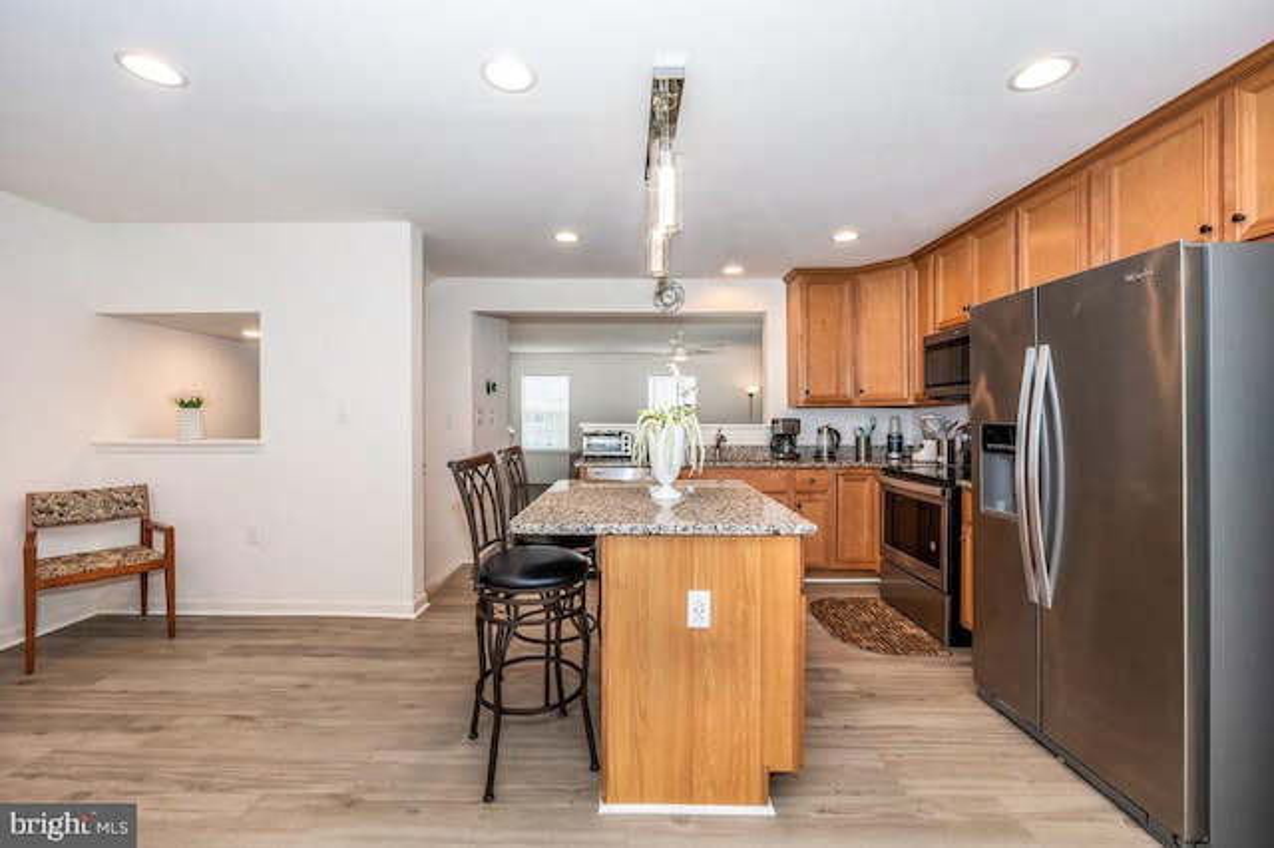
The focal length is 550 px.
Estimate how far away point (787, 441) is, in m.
4.434
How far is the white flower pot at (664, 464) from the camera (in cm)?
204.9
